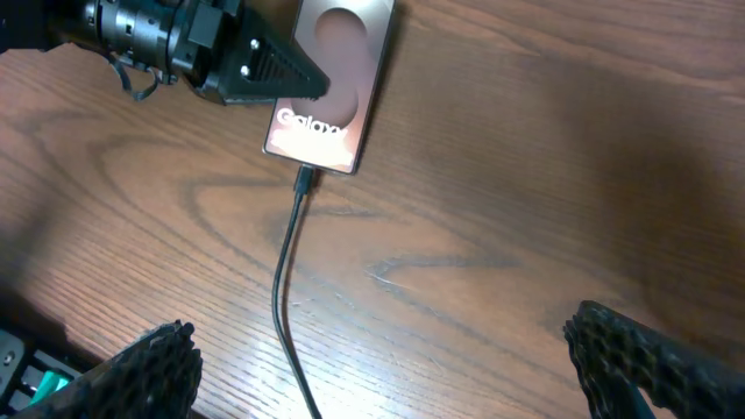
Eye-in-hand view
fingertip plane to the phone at 342,27 - 29 centimetres
gripper-frame in-plane gripper move to the phone at 342,27 - 3 centimetres to the left / 8 centimetres up
